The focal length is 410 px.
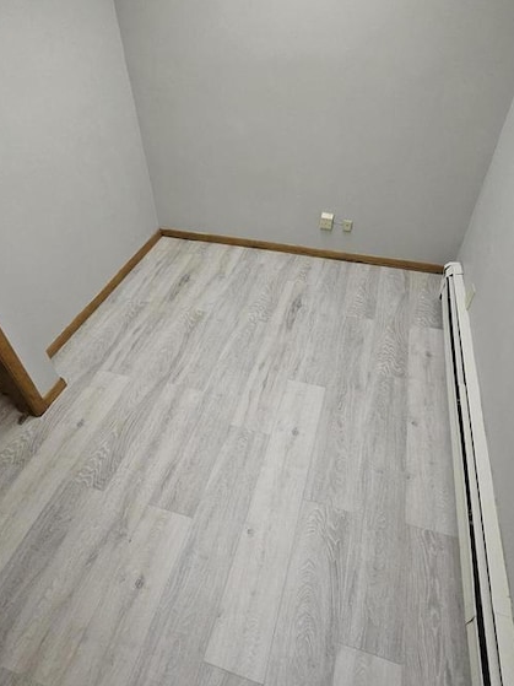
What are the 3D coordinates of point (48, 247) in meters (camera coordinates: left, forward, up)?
(1.03, 1.95, 0.48)

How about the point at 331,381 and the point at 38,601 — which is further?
the point at 331,381

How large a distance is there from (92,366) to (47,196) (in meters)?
0.86

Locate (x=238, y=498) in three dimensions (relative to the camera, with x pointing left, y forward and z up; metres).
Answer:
(0.07, 1.59, -0.57)

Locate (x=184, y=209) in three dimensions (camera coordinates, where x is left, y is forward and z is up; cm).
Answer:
(50, 273, 94)

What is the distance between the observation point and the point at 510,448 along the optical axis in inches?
52.3

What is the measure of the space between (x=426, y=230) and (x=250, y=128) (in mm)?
1185

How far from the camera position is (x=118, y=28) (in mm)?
2033

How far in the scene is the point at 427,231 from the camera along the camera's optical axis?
93.7 inches

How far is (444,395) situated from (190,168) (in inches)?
76.9

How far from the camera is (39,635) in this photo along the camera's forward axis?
4.34 feet

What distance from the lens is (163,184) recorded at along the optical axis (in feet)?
8.65

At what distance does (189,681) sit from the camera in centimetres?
124

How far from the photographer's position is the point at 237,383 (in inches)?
77.9

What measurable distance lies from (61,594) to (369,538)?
1.04 meters

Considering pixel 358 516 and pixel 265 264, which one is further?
pixel 265 264

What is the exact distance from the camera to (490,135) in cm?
195

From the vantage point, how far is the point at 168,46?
6.68 ft

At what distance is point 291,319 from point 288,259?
0.59 m

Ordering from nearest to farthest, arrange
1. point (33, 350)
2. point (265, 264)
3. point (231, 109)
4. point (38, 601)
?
1. point (38, 601)
2. point (33, 350)
3. point (231, 109)
4. point (265, 264)

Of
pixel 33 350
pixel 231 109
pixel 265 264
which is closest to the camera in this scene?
pixel 33 350

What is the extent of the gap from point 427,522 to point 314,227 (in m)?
1.73

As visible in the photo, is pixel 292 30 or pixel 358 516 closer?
pixel 358 516
